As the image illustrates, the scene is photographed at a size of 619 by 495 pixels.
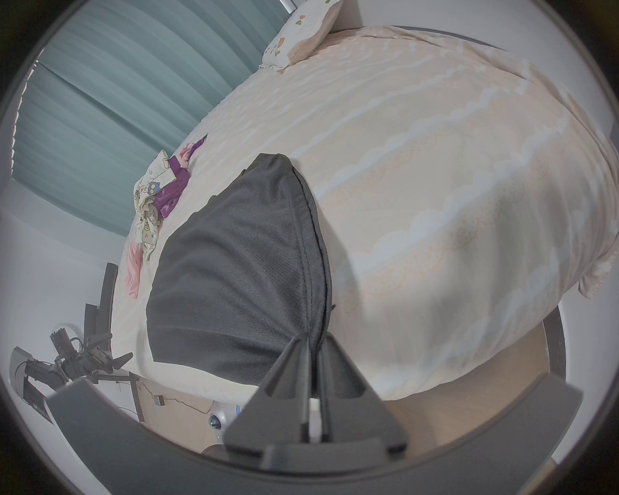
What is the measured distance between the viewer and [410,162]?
0.11 metres

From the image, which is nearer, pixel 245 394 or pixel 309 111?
pixel 245 394

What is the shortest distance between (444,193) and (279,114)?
0.30 m

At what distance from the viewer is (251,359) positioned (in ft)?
0.38

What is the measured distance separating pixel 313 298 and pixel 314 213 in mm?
67

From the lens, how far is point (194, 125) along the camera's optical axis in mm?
1106

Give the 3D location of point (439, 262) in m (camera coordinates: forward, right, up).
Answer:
(0.085, 0.079, -0.009)

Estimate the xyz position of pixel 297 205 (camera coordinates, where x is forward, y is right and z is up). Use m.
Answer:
(0.139, -0.010, 0.035)

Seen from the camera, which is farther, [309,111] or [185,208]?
[185,208]

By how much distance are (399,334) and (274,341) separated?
0.08m

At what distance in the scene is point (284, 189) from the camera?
0.15 meters

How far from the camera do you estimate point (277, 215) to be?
14.7 cm

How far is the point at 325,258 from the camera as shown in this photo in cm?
11.5

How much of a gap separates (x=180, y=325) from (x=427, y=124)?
13.80 inches

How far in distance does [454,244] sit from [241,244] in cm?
16.7

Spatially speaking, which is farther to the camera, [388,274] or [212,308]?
[212,308]

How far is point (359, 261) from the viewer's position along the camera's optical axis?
11.1 cm

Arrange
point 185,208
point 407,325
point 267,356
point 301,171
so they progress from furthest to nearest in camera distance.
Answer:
point 185,208
point 301,171
point 267,356
point 407,325

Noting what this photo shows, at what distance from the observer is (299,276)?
118 mm

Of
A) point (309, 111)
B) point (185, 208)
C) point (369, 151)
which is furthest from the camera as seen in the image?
point (185, 208)

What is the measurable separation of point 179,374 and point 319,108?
0.44m

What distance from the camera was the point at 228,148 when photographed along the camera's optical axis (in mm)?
305

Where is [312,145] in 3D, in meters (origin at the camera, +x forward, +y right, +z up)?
(0.178, 0.004, 0.120)
